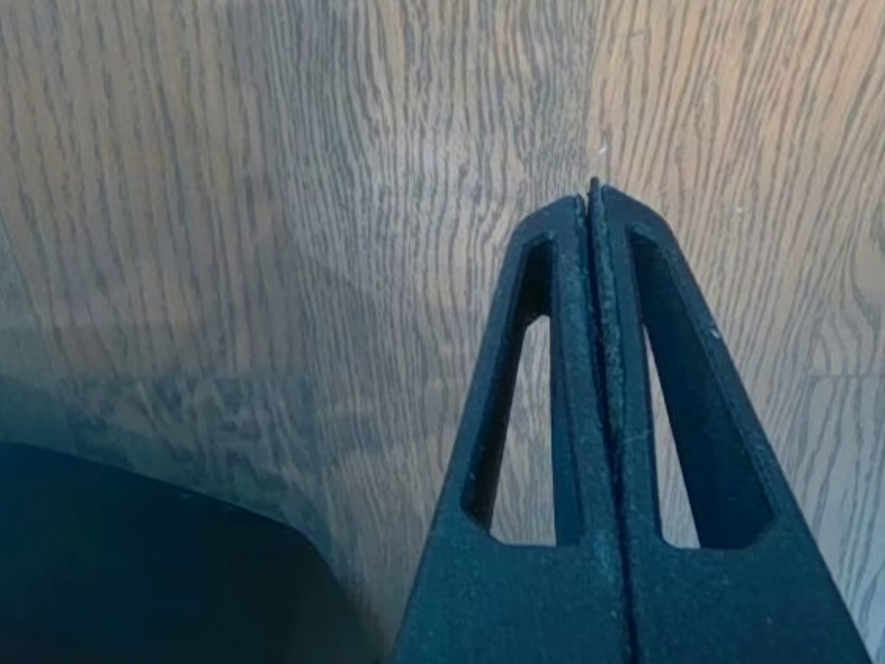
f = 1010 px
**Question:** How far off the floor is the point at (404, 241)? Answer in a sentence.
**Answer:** It's 0.000 m up.

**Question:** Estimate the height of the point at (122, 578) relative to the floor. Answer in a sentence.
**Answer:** It's 0.087 m up.

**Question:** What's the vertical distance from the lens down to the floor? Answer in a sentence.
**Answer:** The camera is at 0.375 m.

